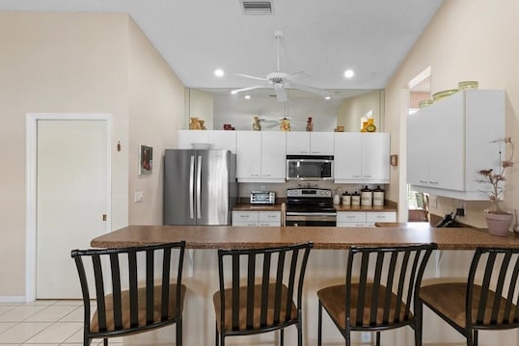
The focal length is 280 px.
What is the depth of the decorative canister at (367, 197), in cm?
458.2
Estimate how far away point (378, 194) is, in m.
4.578
